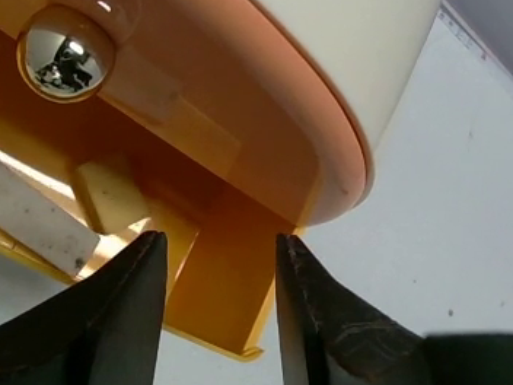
What's the actual width across the small shiny knob at column 64, row 51?
Approximately 21 mm.
